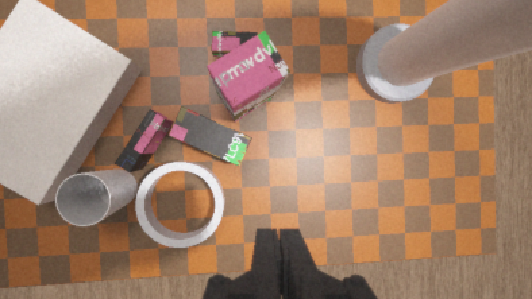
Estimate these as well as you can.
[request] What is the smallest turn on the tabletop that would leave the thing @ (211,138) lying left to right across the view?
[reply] about 24 degrees
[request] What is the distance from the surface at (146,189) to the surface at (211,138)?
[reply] about 9 cm
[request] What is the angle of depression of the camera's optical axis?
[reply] about 84 degrees
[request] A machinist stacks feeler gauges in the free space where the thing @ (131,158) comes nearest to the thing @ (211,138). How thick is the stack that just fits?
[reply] about 1 cm
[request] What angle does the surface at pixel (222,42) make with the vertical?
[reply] about 90 degrees
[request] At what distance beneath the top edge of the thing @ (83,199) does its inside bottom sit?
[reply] about 7 cm
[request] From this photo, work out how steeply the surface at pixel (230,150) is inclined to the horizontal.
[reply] about 0 degrees
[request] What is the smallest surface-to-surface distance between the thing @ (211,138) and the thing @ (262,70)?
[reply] about 1 cm
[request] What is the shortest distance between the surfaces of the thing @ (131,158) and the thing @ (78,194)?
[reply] about 1 cm
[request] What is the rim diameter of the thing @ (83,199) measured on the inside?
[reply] about 5 cm
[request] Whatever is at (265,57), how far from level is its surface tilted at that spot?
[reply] about 0 degrees
